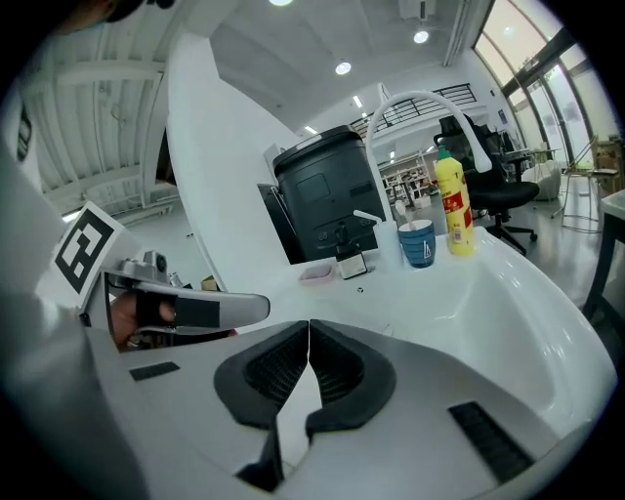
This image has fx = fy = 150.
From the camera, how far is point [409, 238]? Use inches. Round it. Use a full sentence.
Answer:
The camera sees point [409, 238] at a depth of 11 in.
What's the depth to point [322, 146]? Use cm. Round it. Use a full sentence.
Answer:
Measured from the camera, point [322, 146] is 64 cm away.
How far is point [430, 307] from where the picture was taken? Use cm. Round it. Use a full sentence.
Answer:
The range from the camera to point [430, 307] is 28 cm.
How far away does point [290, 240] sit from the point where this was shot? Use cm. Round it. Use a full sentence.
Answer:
Point [290, 240] has a depth from the camera of 110 cm.
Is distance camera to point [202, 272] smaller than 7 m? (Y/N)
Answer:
Y
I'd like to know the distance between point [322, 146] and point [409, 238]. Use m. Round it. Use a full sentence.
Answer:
The direct distance between point [322, 146] and point [409, 238] works out to 0.62 m.
